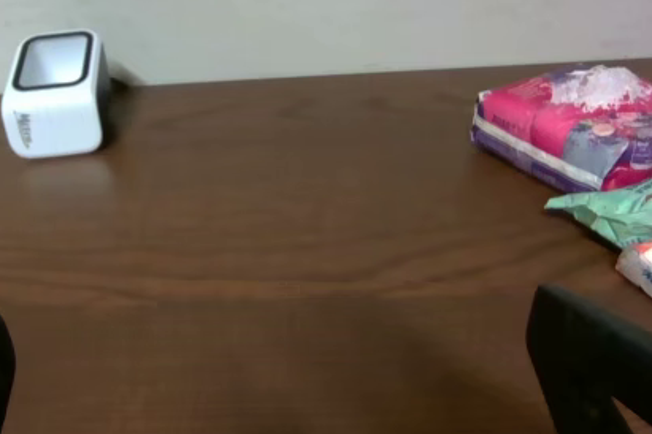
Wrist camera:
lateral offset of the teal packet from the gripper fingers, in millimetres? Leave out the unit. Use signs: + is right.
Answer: 240
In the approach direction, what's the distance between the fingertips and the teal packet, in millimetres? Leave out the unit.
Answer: 204
